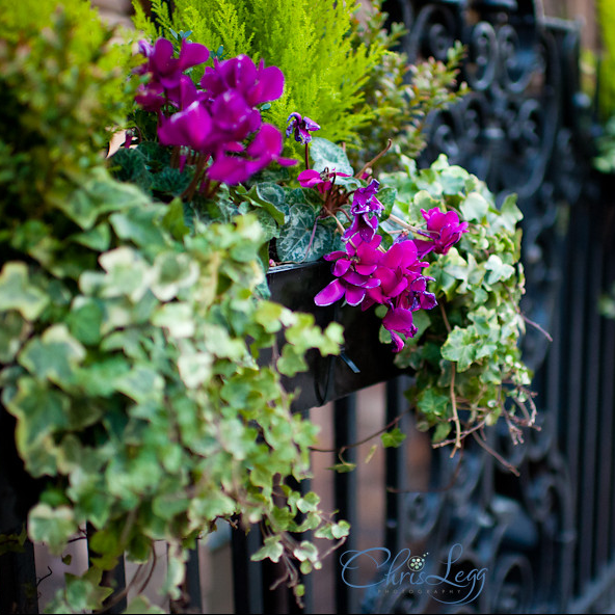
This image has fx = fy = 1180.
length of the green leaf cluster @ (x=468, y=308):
1 foot
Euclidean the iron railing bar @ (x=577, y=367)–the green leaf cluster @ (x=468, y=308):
4 feet
